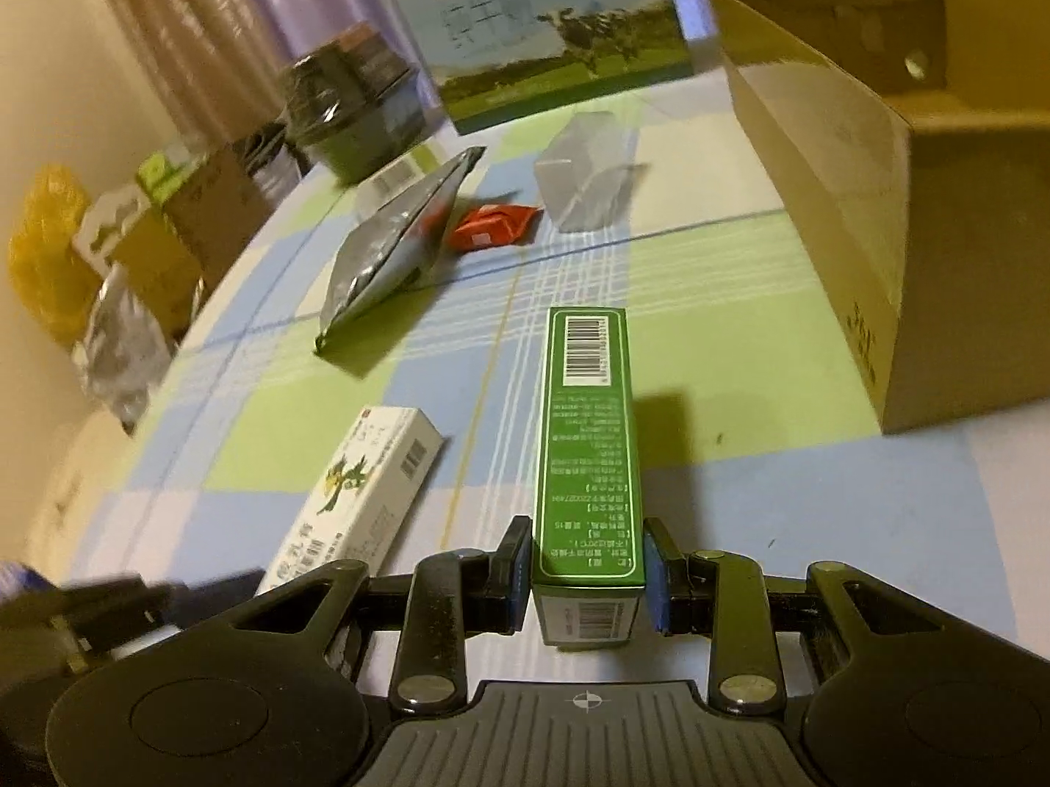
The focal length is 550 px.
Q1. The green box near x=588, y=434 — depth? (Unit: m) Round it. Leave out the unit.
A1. 0.15

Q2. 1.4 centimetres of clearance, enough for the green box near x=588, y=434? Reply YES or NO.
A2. NO

